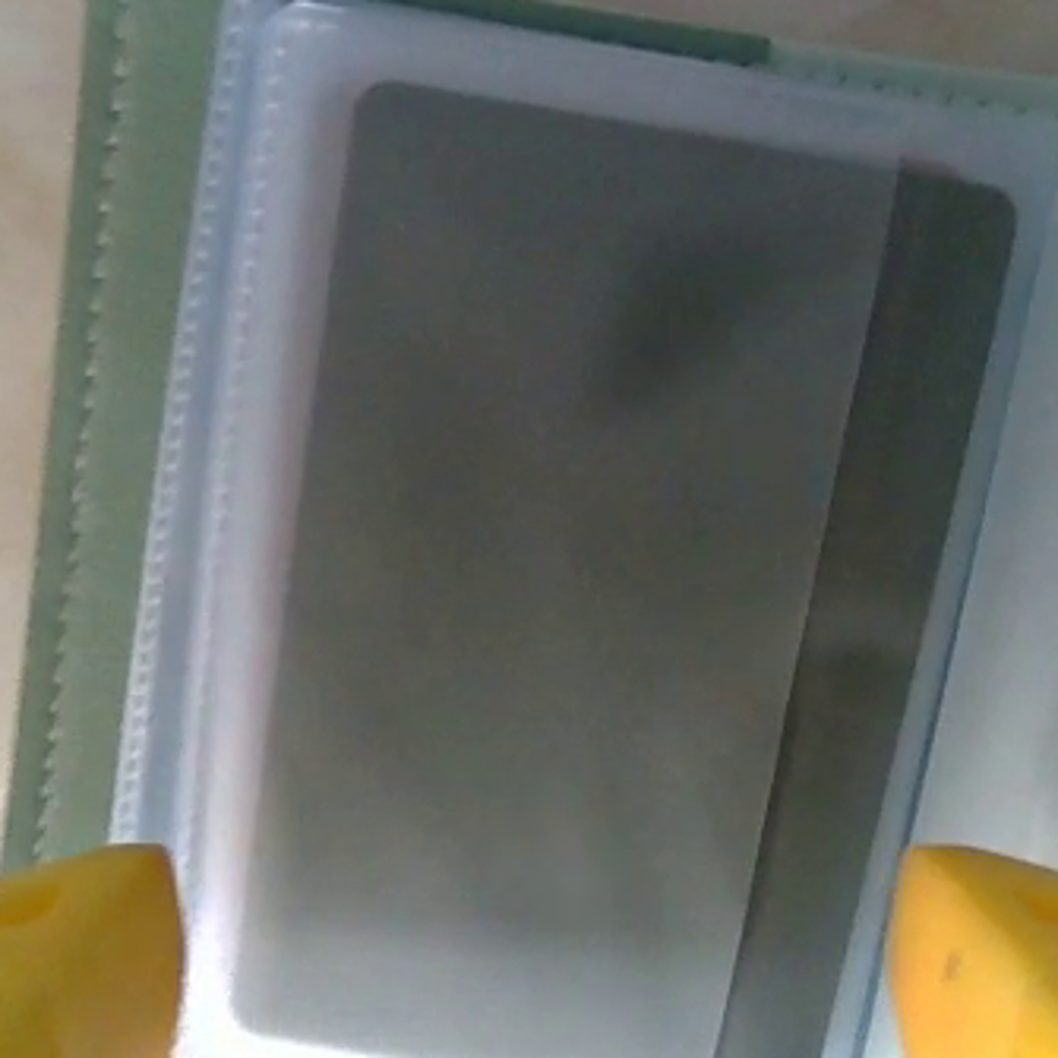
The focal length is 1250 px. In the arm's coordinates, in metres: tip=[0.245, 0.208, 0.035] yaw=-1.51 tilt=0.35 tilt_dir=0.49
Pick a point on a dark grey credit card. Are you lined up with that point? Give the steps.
Dark grey credit card: at (563, 585)
Spot straight below the gripper: (565, 818)
Error right in the picture ≈ 0.000 m
Error up in the picture ≈ 0.021 m
Picture right, in the arm's axes = (cos(yaw), sin(yaw)) = (cos(-1.51), sin(-1.51)) = (0.061, -0.998)
Picture up, in the arm's axes = (-sin(yaw), cos(yaw)) = (0.998, 0.061)
Move = error right × picture right + error up × picture up = 0.000 × (0.061, -0.998) + 0.021 × (0.998, 0.061) = (0.021, 0.001) m
Target = tip + move = (0.245, 0.208) + (0.021, 0.001) = (0.266, 0.209) m
Distance to move = √(0.021² + 0.001²) = 0.021 m
Lined up (within 0.02 m)? 0.021 ≥ 0.02, so no
